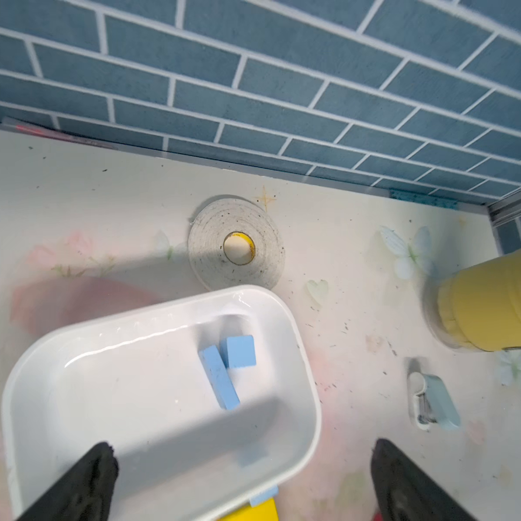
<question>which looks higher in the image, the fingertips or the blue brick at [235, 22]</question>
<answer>the blue brick at [235, 22]</answer>
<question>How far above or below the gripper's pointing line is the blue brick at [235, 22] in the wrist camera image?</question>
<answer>up by 15.7 cm</answer>
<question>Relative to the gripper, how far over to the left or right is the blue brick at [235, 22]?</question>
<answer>left by 0.5 cm</answer>
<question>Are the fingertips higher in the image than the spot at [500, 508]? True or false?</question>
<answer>true</answer>
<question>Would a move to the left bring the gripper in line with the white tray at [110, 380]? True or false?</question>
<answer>true</answer>
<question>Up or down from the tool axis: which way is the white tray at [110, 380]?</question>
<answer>down</answer>
